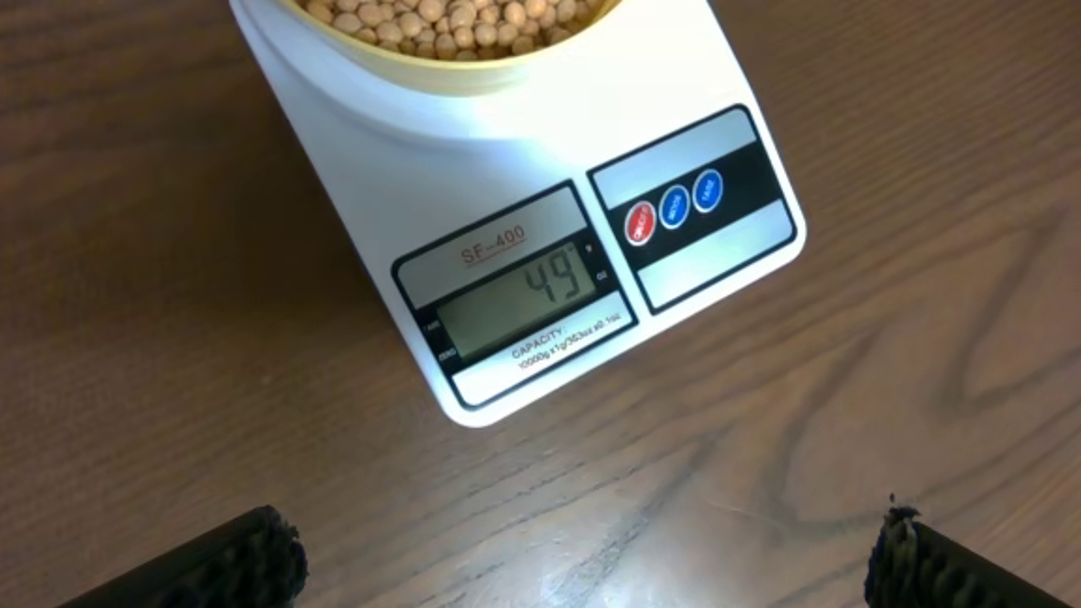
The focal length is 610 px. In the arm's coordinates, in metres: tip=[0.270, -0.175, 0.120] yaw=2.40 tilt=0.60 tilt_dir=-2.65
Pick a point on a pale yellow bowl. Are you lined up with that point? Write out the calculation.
Pale yellow bowl: pixel (449, 77)
Going straight down, the gripper lands at: (513, 468)
Offset right in the image ~ -0.025 m
Offset up in the image ~ 0.110 m
Image right, in the arm's axes = (cos(yaw), sin(yaw)) = (cos(2.40), sin(2.40)) = (-0.737, 0.675)
Image up, in the arm's axes = (-sin(yaw), cos(yaw)) = (-0.675, -0.737)
Move = offset right * image right + offset up * image up = -0.025 * (-0.737, 0.675) + 0.110 * (-0.675, -0.737) = (-0.056, -0.098) m
Target = tip + move = (0.270, -0.175) + (-0.056, -0.098) = (0.214, -0.273) m
Length of the move = sqrt((-0.056)**2 + (-0.098)**2) = 0.113 m
Lined up (within 0.02 m)? 0.113 >= 0.02, so no
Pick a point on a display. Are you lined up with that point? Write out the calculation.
Display: pixel (511, 303)
Going straight down, the gripper lands at: (513, 468)
Offset right in the image ~ -0.004 m
Offset up in the image ~ 0.056 m
Image right, in the arm's axes = (cos(yaw), sin(yaw)) = (cos(2.40), sin(2.40)) = (-0.737, 0.675)
Image up, in the arm's axes = (-sin(yaw), cos(yaw)) = (-0.675, -0.737)
Move = offset right * image right + offset up * image up = -0.004 * (-0.737, 0.675) + 0.056 * (-0.675, -0.737) = (-0.035, -0.044) m
Target = tip + move = (0.270, -0.175) + (-0.035, -0.044) = (0.235, -0.219) m
Length of the move = sqrt((-0.035)**2 + (-0.044)**2) = 0.056 m
Lined up (within 0.02 m)? 0.056 >= 0.02, so no
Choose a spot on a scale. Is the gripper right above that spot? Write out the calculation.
Scale: pixel (565, 205)
Going straight down, the gripper lands at: (513, 468)
Offset right in the image ~ 0.014 m
Offset up in the image ~ 0.090 m
Image right, in the arm's axes = (cos(yaw), sin(yaw)) = (cos(2.40), sin(2.40)) = (-0.737, 0.675)
Image up, in the arm's axes = (-sin(yaw), cos(yaw)) = (-0.675, -0.737)
Move = offset right * image right + offset up * image up = 0.014 * (-0.737, 0.675) + 0.090 * (-0.675, -0.737) = (-0.071, -0.057) m
Target = tip + move = (0.270, -0.175) + (-0.071, -0.057) = (0.199, -0.232) m
Length of the move = sqrt((-0.071)**2 + (-0.057)**2) = 0.091 m
Lined up (within 0.02 m)? 0.091 >= 0.02, so no
